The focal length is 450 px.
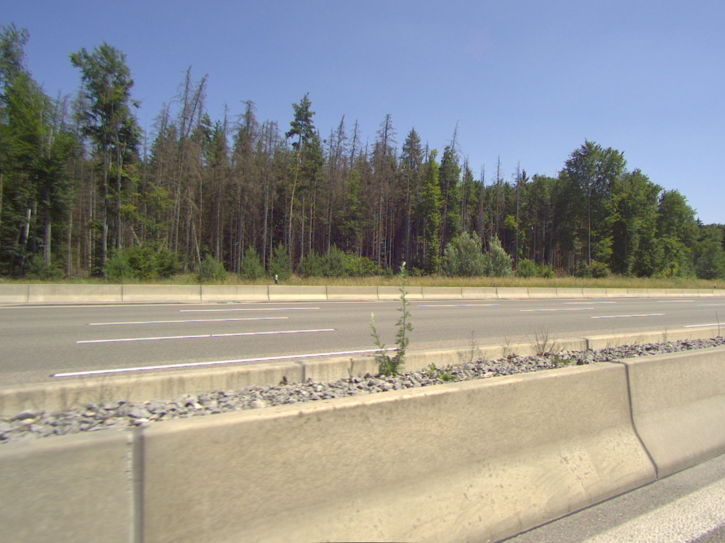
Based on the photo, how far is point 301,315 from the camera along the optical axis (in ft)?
51.7

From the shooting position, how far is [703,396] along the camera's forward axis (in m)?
4.19

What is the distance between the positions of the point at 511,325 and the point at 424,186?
53.3 m

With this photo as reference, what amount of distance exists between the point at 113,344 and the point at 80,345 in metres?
0.66

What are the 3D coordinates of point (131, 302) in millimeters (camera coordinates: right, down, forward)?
(-10177, 1321, 19751)

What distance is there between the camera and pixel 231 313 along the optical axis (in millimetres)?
15811

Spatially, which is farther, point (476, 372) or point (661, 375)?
point (661, 375)

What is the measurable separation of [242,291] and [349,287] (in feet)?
21.2

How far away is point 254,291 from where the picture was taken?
24176 mm

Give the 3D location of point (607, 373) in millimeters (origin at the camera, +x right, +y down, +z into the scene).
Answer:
(1932, 771, 3489)

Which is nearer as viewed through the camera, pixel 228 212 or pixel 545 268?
pixel 545 268

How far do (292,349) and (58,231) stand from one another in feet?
198

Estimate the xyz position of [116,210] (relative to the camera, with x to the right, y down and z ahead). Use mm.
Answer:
(-25386, -6048, 46285)

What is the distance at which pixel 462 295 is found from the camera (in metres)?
31.3

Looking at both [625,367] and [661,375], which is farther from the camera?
[661,375]

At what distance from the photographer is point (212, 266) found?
42.0 meters

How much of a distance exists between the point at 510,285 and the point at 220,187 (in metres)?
42.1

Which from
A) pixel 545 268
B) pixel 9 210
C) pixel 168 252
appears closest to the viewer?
pixel 168 252

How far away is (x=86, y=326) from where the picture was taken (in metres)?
11.6

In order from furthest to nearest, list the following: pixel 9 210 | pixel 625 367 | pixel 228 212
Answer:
pixel 228 212 > pixel 9 210 > pixel 625 367

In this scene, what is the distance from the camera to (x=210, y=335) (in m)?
10.4

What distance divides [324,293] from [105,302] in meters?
11.2

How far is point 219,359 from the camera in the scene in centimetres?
757
